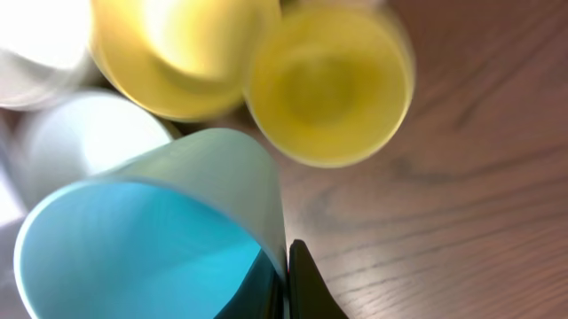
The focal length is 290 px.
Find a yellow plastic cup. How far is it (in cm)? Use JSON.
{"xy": [330, 88], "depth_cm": 21.1}
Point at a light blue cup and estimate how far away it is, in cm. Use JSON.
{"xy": [143, 240], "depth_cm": 12.9}
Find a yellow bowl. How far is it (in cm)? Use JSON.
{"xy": [174, 44], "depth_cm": 22.0}
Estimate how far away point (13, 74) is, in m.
0.230
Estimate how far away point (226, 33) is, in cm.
21.5
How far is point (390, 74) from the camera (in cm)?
14.1
